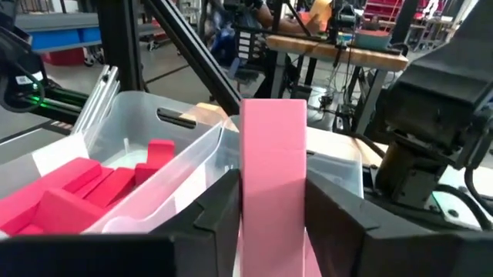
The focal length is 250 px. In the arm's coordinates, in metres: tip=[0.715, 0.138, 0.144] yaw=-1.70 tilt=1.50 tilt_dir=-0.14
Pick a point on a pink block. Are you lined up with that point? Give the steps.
Pink block: at (274, 161)
Spot straight below the gripper: (271, 182)
Gap right in the image ≈ -0.002 m
Gap up in the image ≈ -0.010 m, ignoring height (the point only appears above the landing spot because of the viewpoint)
Image right, in the arm's axes = (cos(yaw), sin(yaw)) = (cos(-1.70), sin(-1.70)) = (-0.129, -0.992)
Image up, in the arm's axes = (-sin(yaw), cos(yaw)) = (0.992, -0.129)
Move = gap right × image right + gap up × image up = -0.002 × (-0.129, -0.992) + (-0.010) × (0.992, -0.129) = (-0.010, 0.003) m
Target = tip + move = (0.715, 0.138) + (-0.010, 0.003) = (0.705, 0.141) m
Length of the move = √((-0.010)² + 0.003²) = 0.010 m
Lined up (within 0.02 m)? 0.010 < 0.02, so yes
